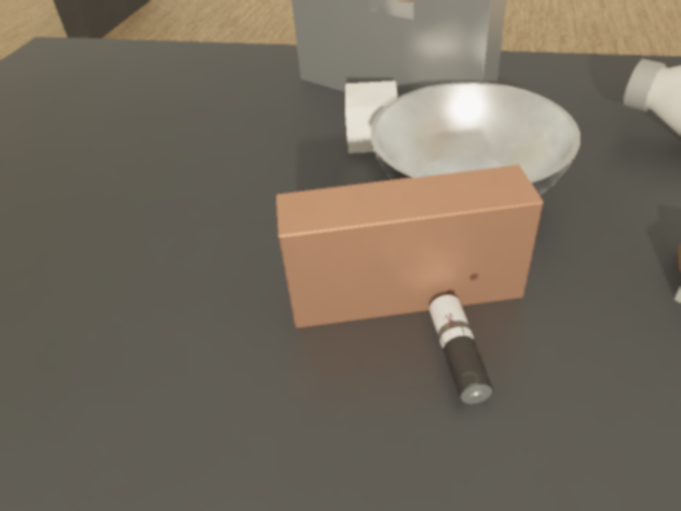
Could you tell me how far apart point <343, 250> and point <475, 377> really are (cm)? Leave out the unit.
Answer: 7.5
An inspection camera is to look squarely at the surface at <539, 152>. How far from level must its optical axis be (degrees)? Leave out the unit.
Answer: 37
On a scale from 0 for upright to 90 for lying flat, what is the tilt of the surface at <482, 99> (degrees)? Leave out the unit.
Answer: 19
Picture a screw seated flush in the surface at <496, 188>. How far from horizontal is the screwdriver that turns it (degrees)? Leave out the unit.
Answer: 90
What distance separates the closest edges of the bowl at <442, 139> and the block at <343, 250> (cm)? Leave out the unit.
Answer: 0.7
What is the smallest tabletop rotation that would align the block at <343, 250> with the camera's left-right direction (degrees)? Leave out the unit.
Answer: 7
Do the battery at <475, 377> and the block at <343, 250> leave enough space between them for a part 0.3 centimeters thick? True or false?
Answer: True
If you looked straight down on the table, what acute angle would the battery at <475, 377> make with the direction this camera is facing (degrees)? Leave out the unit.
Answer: 4
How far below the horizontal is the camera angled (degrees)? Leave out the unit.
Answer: 42
